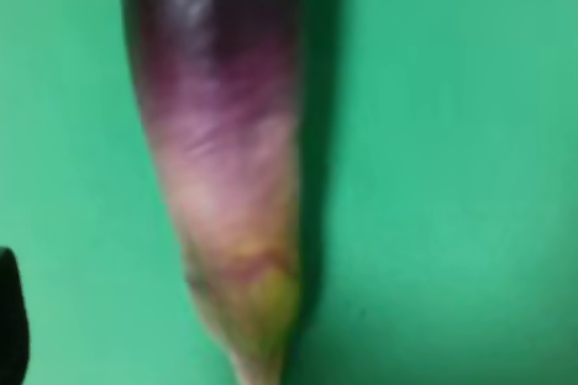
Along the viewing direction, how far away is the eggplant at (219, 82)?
Approximately 0.154 meters.
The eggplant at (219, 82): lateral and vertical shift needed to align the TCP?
Translate 0.021 meters to the left and 0.021 meters up.
